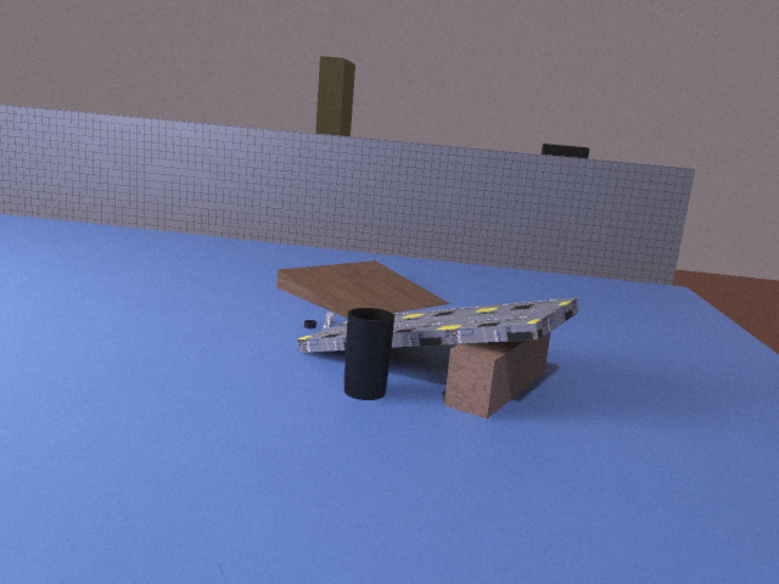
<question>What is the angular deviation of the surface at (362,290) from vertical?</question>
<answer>around 81°</answer>
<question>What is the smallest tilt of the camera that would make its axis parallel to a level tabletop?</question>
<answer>around 14°</answer>
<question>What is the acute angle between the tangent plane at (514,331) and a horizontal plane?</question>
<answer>around 89°</answer>
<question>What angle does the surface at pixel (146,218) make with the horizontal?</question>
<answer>around 90°</answer>
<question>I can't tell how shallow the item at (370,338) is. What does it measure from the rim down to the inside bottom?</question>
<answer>around 5.0 centimeters</answer>
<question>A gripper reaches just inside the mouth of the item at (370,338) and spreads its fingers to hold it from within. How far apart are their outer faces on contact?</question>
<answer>around 2.6 centimeters</answer>
